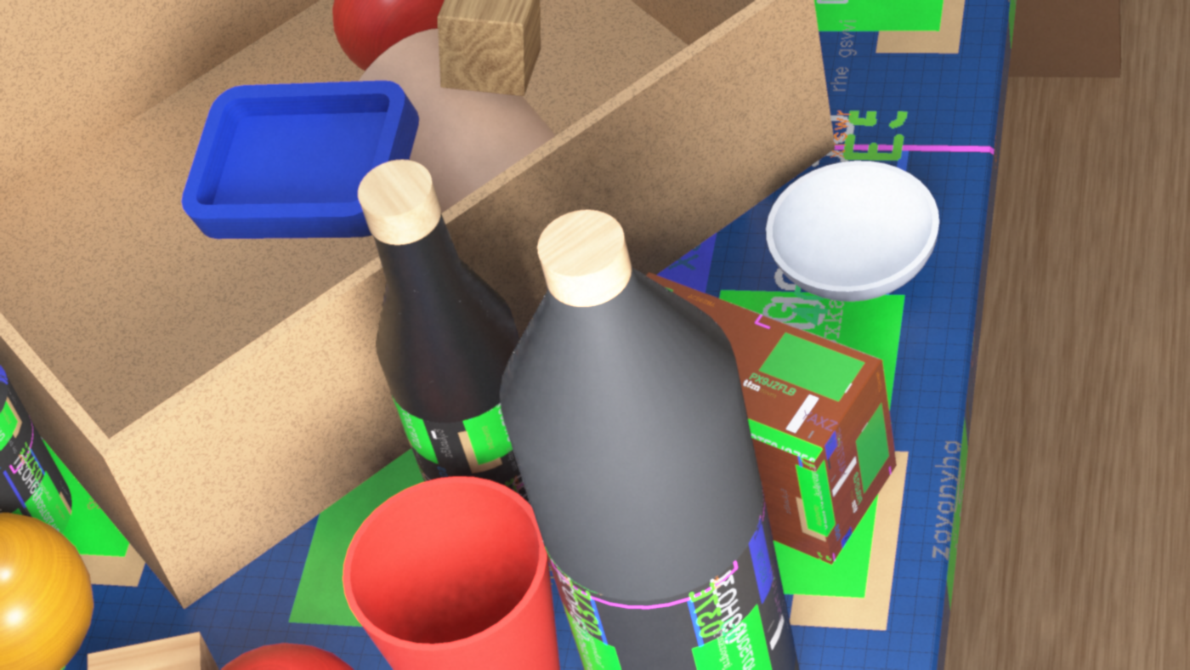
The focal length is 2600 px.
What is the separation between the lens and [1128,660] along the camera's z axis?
200.3cm

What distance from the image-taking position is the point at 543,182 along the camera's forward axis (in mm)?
1195

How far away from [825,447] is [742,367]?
0.057 meters

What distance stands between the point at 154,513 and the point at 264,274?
206mm

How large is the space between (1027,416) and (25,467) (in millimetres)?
1147

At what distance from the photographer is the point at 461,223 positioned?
1.176 m

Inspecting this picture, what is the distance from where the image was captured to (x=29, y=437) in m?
1.203

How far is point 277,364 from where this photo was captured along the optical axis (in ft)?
3.783

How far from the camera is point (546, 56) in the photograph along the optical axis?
139.6 cm

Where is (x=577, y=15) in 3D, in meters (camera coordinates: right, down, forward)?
(-0.009, -0.173, 1.411)

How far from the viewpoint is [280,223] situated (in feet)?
4.065

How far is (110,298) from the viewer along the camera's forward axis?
1.338 meters

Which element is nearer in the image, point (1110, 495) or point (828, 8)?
point (828, 8)

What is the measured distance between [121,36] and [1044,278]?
3.568 feet

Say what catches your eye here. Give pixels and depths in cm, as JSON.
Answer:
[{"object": "bowl", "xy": [852, 230], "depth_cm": 128.0}]

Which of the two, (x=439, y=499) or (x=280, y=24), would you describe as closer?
(x=439, y=499)

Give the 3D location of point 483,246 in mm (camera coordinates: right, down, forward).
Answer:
(-51, -40, 1195)

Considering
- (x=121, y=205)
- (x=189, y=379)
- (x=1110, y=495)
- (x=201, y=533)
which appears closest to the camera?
(x=201, y=533)
